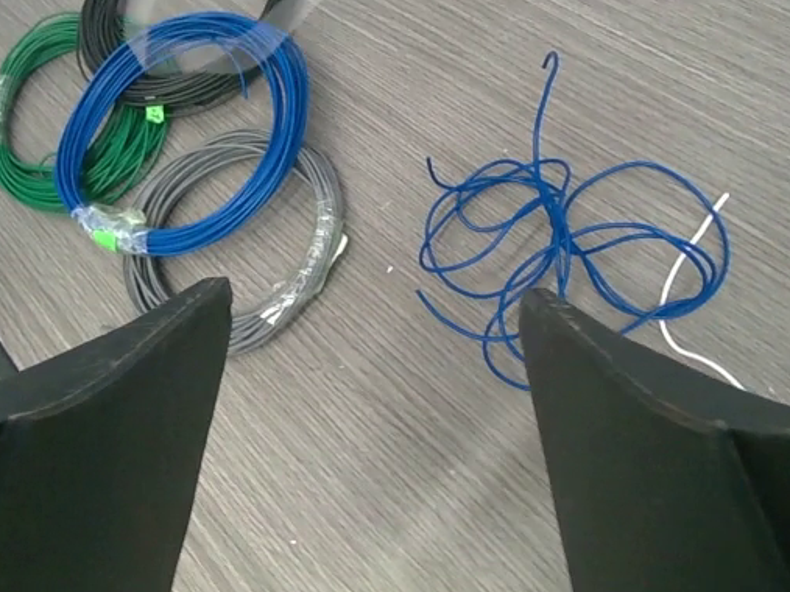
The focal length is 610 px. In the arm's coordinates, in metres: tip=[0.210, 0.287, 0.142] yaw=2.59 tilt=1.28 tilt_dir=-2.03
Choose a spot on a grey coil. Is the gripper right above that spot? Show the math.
Grey coil: pixel (172, 183)
Where the gripper would land: (459, 378)
Error right in the picture: about -0.146 m
Error up in the picture: about 0.103 m
Picture right, in the arm's axes = (cos(yaw), sin(yaw)) = (cos(2.59), sin(2.59)) = (-0.852, 0.524)
Picture up, in the arm's axes = (-sin(yaw), cos(yaw)) = (-0.524, -0.852)
Move = error right * picture right + error up * picture up = -0.146 * (-0.852, 0.524) + 0.103 * (-0.524, -0.852) = (0.070, -0.164) m
Target = tip + move = (0.210, 0.287) + (0.070, -0.164) = (0.280, 0.123) m
Distance to move = sqrt(0.070^2 + (-0.164)^2) = 0.178 m
Lined up (within 0.02 m)? 0.178 >= 0.02, so no
